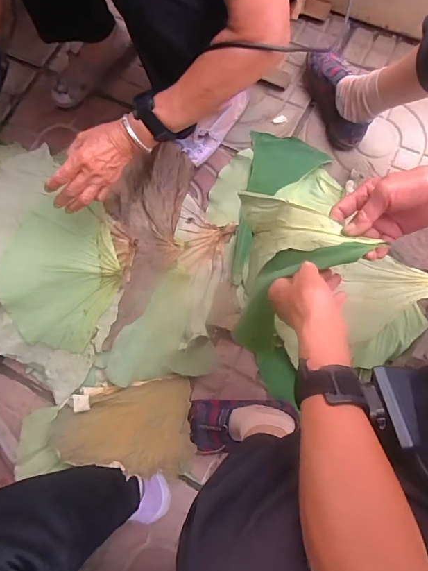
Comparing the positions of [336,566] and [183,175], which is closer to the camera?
[336,566]

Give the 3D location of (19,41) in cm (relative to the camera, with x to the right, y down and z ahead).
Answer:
(-46.0, -57.9, 96.6)

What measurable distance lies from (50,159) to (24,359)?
0.396 meters

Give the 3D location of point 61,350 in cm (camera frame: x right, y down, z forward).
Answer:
(-28.6, 12.4, 74.0)

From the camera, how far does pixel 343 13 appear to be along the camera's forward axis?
2.931 feet

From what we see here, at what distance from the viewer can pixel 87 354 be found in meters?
0.717

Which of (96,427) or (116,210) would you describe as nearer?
(96,427)

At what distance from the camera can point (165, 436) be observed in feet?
1.934

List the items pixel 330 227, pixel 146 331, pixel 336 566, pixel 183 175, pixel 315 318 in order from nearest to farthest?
1. pixel 336 566
2. pixel 315 318
3. pixel 330 227
4. pixel 146 331
5. pixel 183 175

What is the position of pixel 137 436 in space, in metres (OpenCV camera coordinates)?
(-0.116, 0.233, 0.593)

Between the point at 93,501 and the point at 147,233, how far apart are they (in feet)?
1.475

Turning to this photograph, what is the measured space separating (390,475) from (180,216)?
2.044 feet

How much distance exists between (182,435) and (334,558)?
0.428 metres

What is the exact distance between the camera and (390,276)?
0.691 metres

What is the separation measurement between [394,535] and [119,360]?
564mm

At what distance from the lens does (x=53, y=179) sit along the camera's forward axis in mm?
554

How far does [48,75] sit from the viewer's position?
0.927 metres

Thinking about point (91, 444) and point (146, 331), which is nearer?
point (91, 444)

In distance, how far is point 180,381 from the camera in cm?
70.8

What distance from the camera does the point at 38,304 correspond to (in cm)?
71.0

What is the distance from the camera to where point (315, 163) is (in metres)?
0.804

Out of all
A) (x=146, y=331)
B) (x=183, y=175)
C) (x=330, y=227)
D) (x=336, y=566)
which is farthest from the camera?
(x=183, y=175)

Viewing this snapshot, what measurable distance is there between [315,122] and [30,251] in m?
0.629
